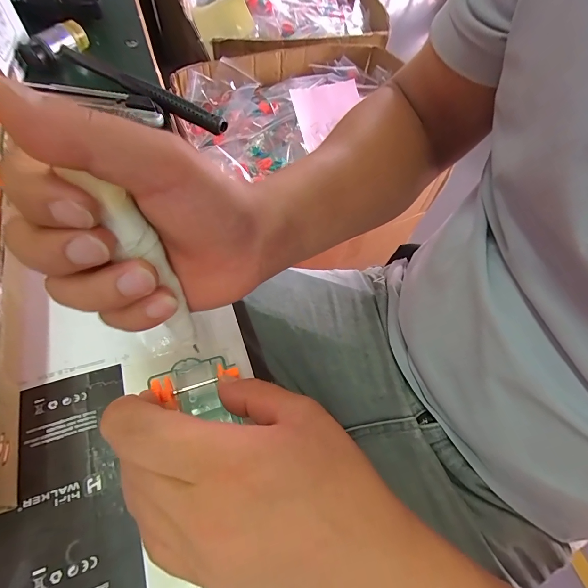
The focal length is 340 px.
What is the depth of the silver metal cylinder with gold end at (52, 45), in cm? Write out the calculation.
Edges: (20, 58), (84, 31)
Real size: about 7.8 cm
Size in pixels = sqrt((84 - 20)^2 + (58 - 31)^2) = 69 px
Distance = focal length * real size / size in pixels = 340 * 7.8 / 69 = 38.4 cm
